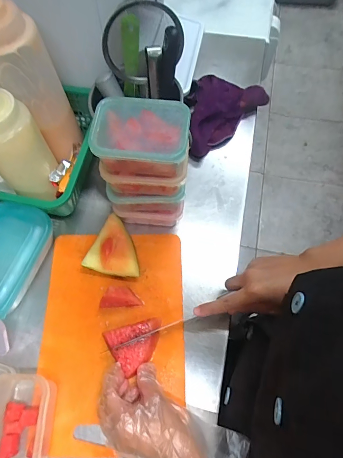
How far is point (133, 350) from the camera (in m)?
0.42
